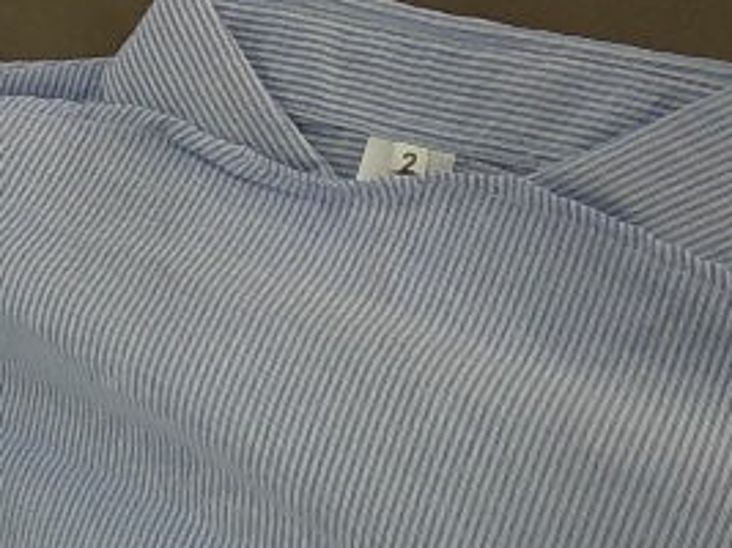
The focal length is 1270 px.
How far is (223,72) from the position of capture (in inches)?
13.98

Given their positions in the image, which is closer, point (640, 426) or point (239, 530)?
point (640, 426)

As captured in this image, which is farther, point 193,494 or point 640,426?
point 193,494

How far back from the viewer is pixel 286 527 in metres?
0.340

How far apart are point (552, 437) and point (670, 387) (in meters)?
0.032

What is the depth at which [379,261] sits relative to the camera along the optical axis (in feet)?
1.142

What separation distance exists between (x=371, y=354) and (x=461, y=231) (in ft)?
0.139

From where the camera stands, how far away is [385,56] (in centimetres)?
35.3

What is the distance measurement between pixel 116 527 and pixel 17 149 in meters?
0.111

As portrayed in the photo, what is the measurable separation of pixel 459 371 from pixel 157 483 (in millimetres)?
94

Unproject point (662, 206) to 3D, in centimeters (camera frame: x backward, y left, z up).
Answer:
(-32.5, -7.3, 1.7)

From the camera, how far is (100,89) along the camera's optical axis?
36.3 cm

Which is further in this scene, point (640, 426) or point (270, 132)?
point (270, 132)

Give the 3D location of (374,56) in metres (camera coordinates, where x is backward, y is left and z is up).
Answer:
(-0.354, -0.002, 0.060)

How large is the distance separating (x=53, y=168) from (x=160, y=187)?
31 mm

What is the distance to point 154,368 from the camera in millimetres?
345

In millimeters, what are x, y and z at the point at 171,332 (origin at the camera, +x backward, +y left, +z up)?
(-346, 54, -16)

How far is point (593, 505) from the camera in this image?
0.310m

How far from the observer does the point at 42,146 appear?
35.3 centimetres

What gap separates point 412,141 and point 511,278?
0.047 metres

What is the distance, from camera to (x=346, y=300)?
13.45 inches
